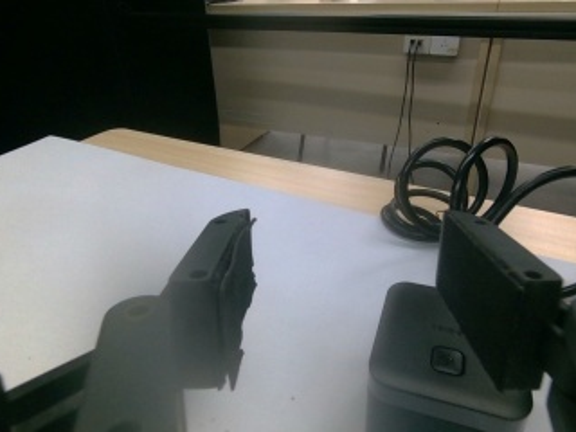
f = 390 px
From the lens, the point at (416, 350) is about 16 centimetres away.
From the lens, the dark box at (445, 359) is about 15 centimetres away.
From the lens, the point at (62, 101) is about 97 centimetres away.
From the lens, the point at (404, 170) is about 29 centimetres away.
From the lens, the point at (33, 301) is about 29 centimetres away.
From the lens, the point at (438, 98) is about 132 centimetres away.
